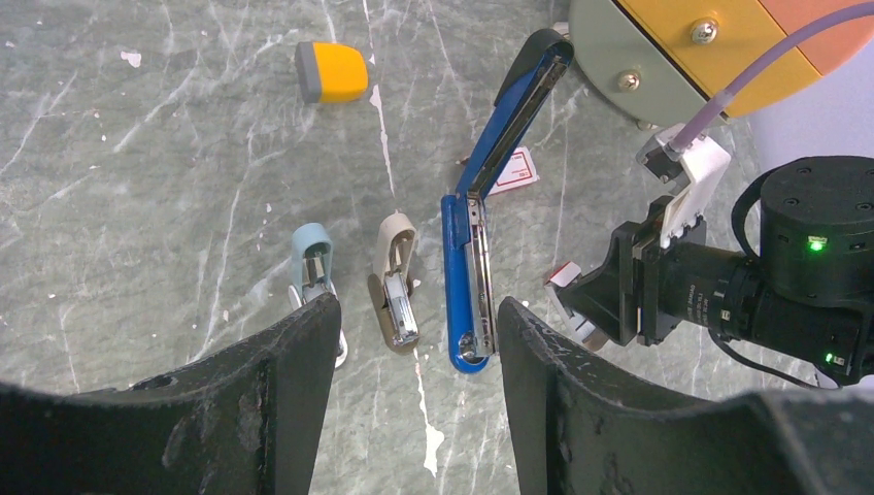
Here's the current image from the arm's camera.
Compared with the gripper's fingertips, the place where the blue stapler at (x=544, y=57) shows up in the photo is higher.
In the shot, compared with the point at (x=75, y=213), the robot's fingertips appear lower.
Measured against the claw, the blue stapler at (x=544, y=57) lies right.
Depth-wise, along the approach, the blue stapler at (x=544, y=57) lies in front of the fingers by 19.7 centimeters.
